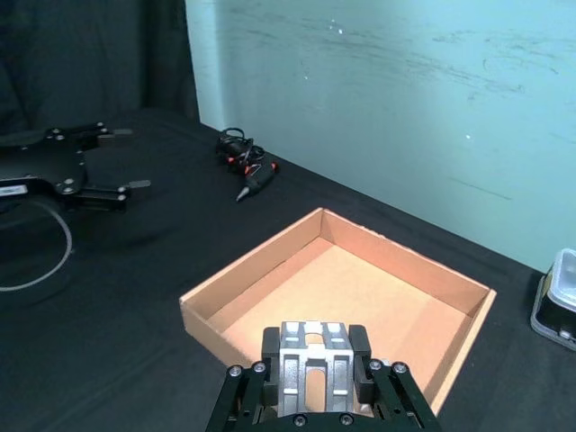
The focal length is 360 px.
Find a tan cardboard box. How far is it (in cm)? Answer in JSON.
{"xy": [327, 269], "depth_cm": 39.0}
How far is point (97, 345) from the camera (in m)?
0.297
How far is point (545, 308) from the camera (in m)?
0.326
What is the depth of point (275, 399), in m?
0.134
